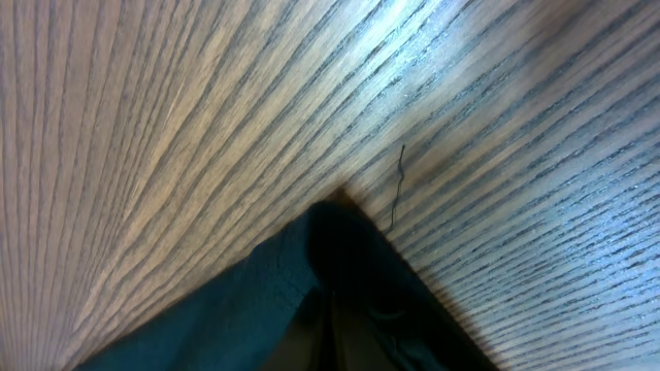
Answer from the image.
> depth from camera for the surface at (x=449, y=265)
In this image, the depth of the surface at (x=449, y=265) is roughly 0.109 m.
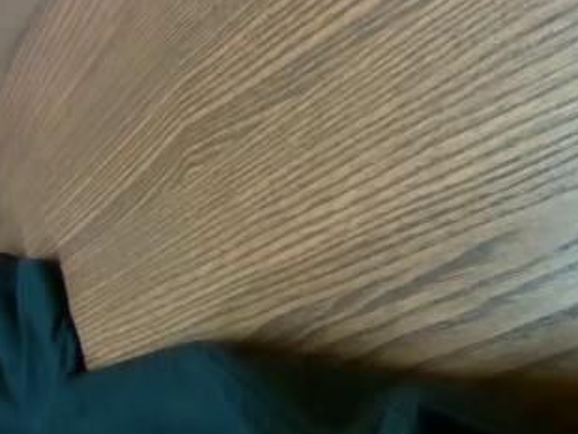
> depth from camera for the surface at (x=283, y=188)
In this image, the depth of the surface at (x=283, y=188) is roughly 0.254 m.
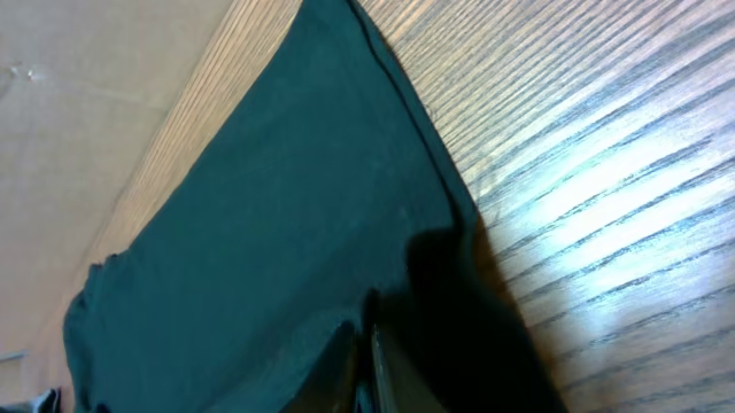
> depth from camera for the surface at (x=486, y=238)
In this image, the depth of the surface at (x=486, y=238) is roughly 0.154 m.
